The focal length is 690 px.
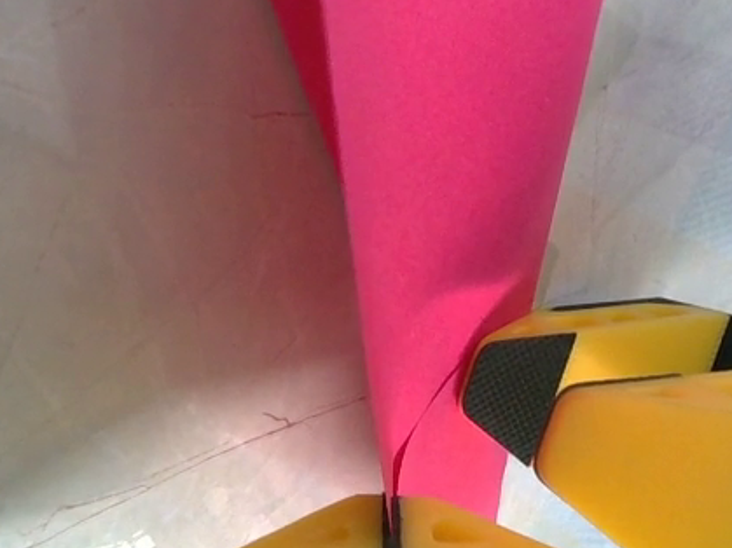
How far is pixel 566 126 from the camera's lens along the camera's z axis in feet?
0.43

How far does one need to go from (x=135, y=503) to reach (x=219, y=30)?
0.217 feet

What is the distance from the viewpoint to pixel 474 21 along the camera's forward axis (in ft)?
0.33

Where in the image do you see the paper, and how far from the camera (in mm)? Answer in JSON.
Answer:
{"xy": [448, 116], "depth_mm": 103}

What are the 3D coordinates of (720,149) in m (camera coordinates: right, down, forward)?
(0.108, -0.038, 0.204)

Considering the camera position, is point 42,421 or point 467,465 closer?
point 42,421

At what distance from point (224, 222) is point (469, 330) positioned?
0.196ft

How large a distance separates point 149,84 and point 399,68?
1.36 inches

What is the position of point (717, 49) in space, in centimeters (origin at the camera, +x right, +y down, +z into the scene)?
(9.0, -5.7, 17.1)

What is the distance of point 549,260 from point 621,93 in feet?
0.13

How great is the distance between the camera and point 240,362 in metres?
0.10

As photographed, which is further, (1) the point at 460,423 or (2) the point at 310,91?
(1) the point at 460,423

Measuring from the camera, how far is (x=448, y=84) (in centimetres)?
10.1

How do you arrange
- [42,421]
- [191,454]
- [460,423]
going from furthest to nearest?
1. [460,423]
2. [191,454]
3. [42,421]

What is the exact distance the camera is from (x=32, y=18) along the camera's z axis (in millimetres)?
63

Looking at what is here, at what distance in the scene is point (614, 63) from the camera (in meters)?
0.14

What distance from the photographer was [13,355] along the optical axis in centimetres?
7.6

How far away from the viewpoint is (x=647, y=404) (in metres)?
0.10
